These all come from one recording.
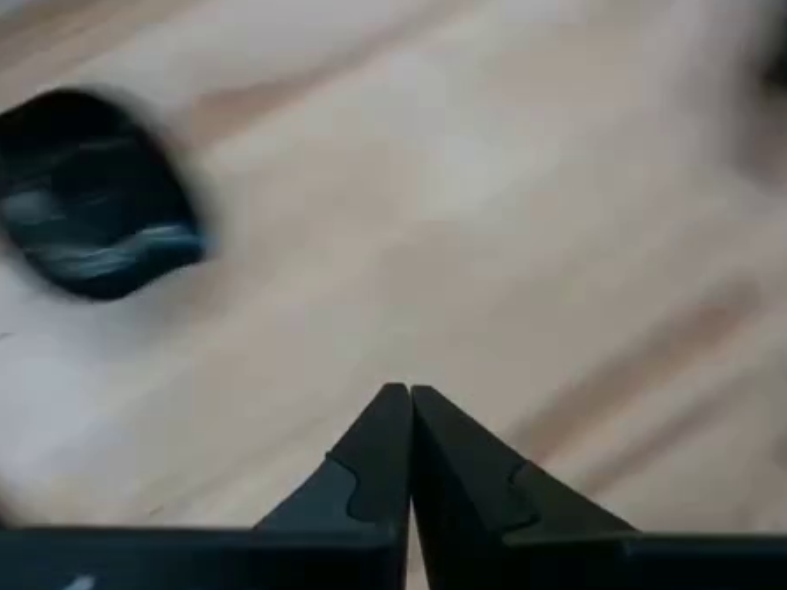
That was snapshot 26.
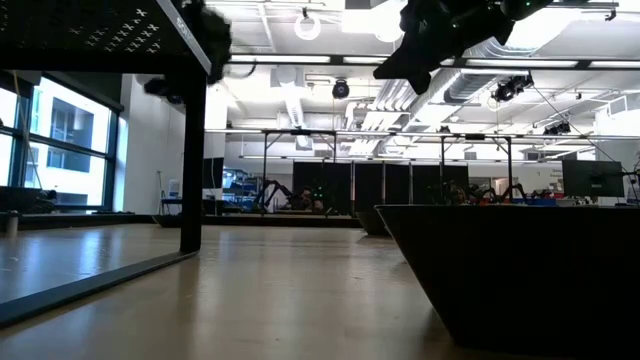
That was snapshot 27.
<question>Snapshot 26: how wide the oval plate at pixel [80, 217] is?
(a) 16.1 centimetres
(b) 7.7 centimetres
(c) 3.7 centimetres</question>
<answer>(b) 7.7 centimetres</answer>
